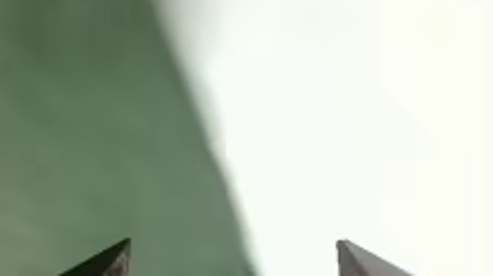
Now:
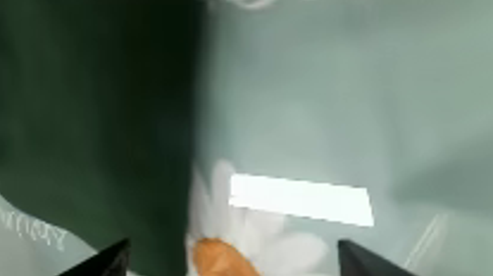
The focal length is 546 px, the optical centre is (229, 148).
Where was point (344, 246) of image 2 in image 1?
on the gripper
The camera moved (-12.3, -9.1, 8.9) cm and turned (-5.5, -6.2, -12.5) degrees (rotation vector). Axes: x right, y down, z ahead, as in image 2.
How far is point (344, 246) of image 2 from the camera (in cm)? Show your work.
In image 1: it moves with the camera, so can't triangulate
Estimated depth ≈ 18.9 cm
